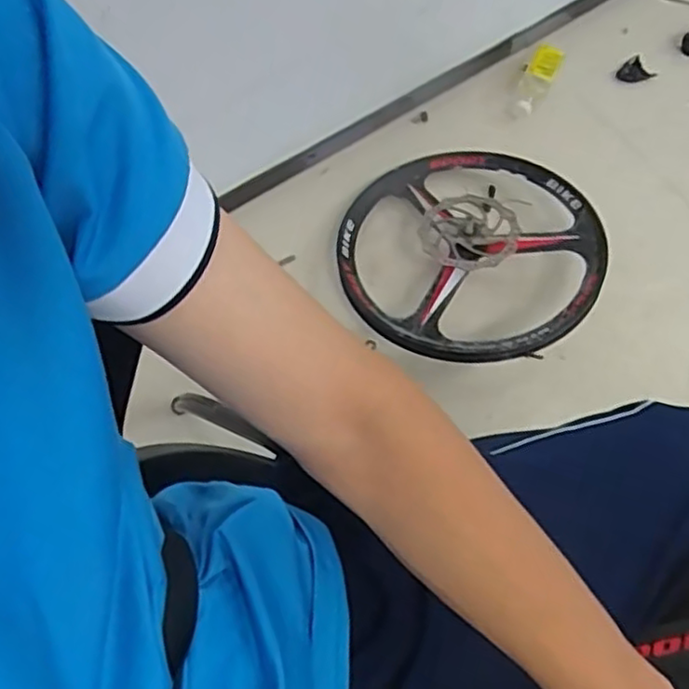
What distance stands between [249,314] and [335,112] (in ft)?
3.327

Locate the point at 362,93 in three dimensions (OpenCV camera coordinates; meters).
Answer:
(0.032, -0.444, 1.207)

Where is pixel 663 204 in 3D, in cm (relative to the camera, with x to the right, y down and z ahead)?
(61.0, -26.8, 130.4)

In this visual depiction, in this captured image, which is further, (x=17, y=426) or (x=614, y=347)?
(x=614, y=347)

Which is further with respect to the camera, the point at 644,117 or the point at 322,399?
the point at 644,117

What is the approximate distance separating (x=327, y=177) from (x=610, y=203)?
57.1 centimetres

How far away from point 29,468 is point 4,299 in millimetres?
66

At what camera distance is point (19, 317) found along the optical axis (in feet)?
0.755

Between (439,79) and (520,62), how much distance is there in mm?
170

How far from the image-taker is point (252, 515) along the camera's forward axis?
43.2 cm

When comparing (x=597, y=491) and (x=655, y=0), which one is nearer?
(x=597, y=491)

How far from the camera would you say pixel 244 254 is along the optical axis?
29.3 cm

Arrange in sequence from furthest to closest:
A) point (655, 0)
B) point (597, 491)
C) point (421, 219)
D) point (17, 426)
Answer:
point (655, 0), point (421, 219), point (597, 491), point (17, 426)

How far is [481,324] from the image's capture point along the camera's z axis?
1184 mm

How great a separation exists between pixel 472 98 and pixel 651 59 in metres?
0.378

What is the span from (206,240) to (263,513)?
0.710 feet

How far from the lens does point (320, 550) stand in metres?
0.461

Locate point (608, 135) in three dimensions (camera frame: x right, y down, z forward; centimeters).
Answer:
(49.5, -39.2, 128.0)

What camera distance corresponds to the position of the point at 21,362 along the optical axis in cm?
23.7

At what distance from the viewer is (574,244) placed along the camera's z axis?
41.83 inches

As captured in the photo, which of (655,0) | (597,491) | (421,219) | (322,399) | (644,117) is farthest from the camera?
(655,0)

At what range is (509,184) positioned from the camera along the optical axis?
118.9 cm

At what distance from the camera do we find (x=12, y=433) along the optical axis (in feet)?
0.794
